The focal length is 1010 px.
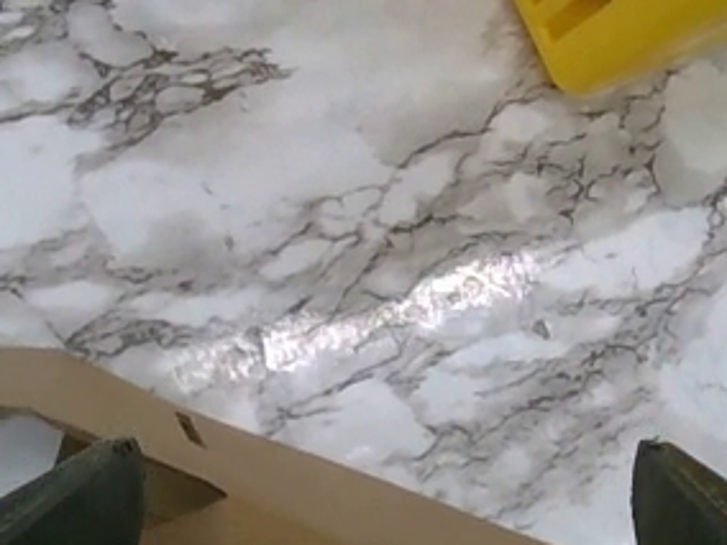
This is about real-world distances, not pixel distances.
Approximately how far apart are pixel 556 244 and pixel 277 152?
0.10 metres

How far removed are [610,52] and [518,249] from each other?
0.231 ft

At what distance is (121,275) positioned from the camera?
29.3 centimetres

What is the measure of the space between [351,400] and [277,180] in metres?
0.07

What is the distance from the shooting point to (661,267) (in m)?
0.36

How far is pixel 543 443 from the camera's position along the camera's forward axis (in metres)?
0.33

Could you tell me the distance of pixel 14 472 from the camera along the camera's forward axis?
0.894 feet

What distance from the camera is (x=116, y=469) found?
13.9 cm

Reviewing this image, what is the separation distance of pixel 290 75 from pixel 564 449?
0.494 ft

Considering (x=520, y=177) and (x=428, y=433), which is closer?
(x=428, y=433)

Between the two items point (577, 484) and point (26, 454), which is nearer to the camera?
point (26, 454)

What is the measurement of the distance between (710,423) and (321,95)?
17.7 centimetres

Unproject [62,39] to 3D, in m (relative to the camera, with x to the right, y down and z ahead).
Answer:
(-0.087, -0.068, 0.303)

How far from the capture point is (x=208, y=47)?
317mm

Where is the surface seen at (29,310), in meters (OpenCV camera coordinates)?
(-0.092, 0.011, 0.283)

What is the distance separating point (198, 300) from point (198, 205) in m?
0.03

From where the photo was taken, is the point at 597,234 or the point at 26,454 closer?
the point at 26,454

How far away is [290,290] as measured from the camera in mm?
309

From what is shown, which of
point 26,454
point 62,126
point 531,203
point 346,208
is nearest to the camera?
point 26,454

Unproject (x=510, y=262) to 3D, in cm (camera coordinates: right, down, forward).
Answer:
(5.0, -0.3, 33.6)

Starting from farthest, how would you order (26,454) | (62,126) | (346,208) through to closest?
(346,208)
(62,126)
(26,454)

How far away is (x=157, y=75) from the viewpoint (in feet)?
1.02

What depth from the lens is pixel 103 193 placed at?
297mm
